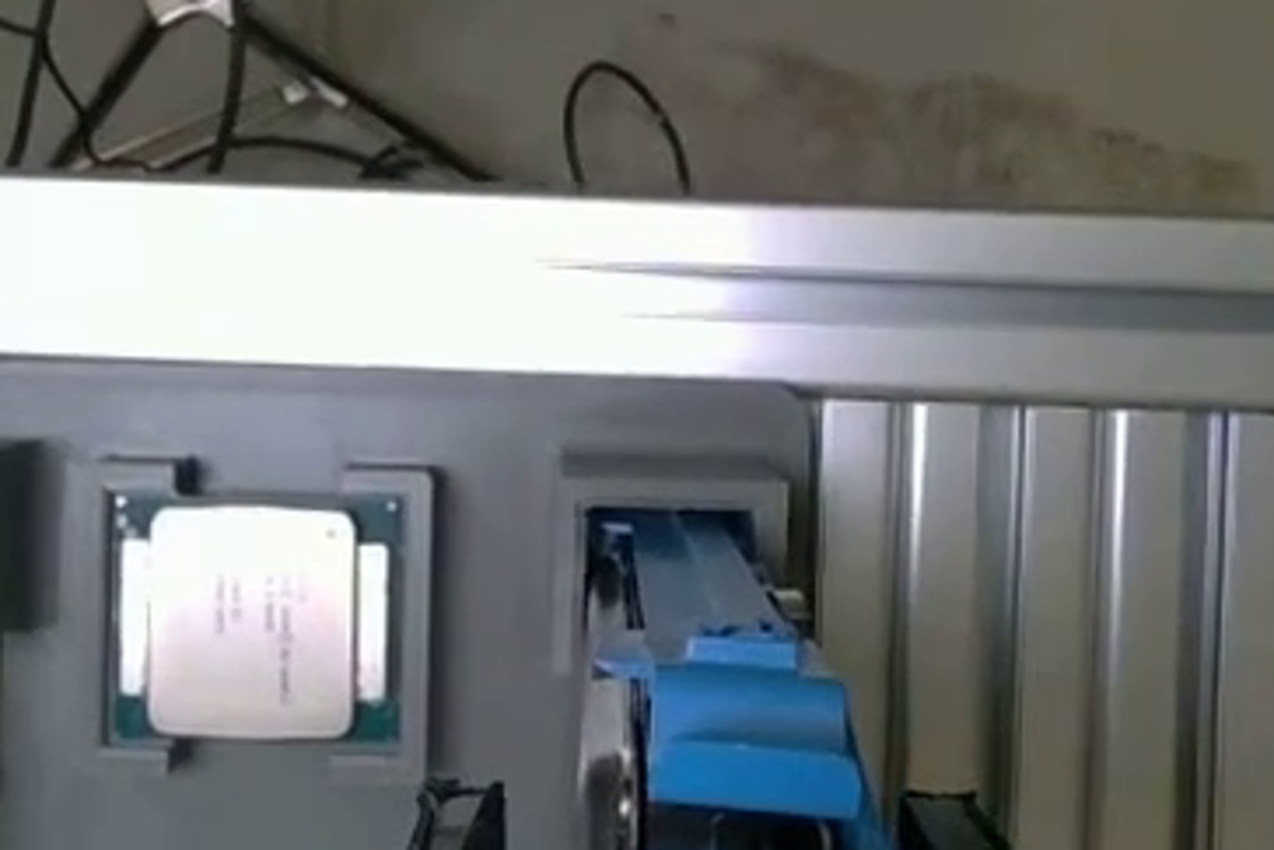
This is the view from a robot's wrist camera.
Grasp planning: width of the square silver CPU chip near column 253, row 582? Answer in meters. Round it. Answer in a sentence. The physical width of the square silver CPU chip near column 253, row 582 comes out to 0.04 m.
